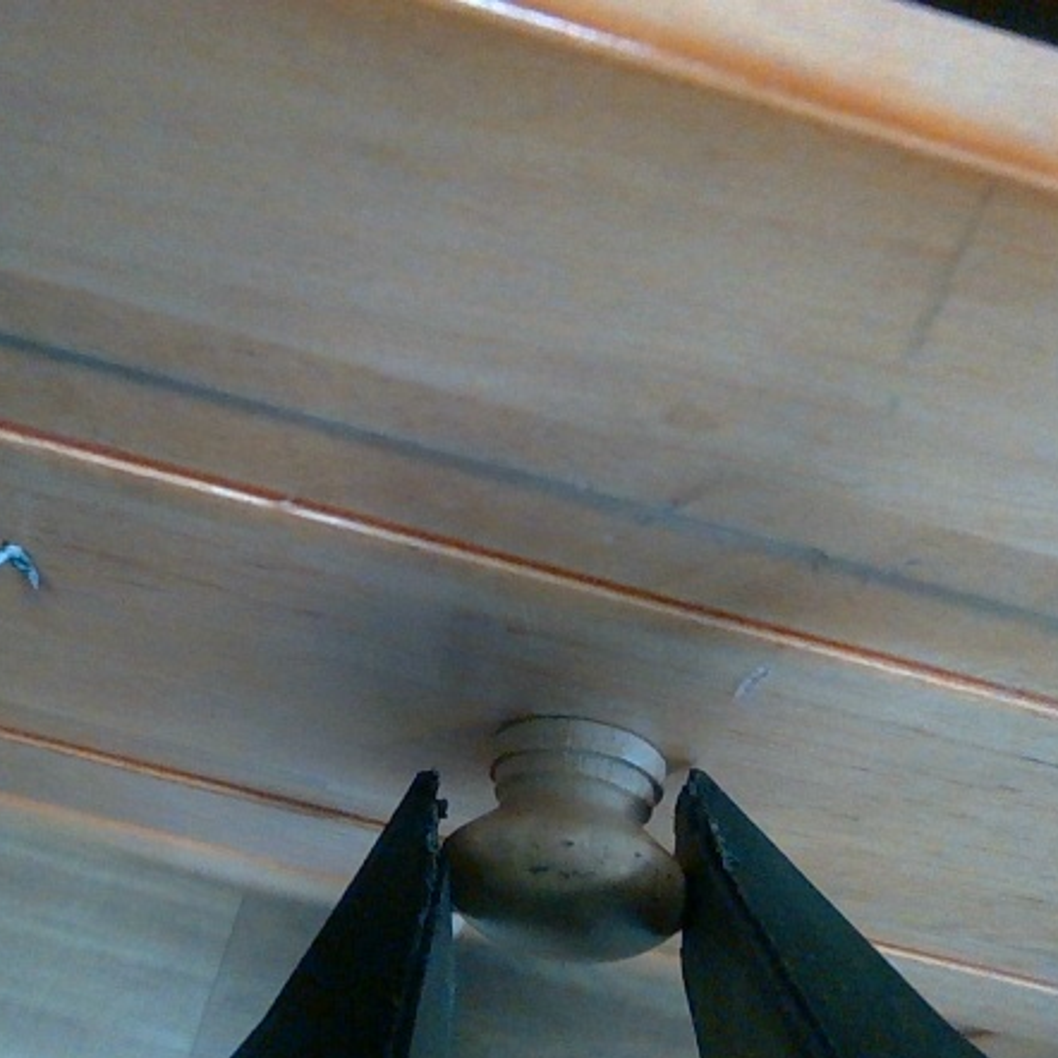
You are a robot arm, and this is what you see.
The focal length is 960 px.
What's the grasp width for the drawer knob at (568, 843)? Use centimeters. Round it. 2
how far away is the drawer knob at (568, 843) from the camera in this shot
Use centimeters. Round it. 8
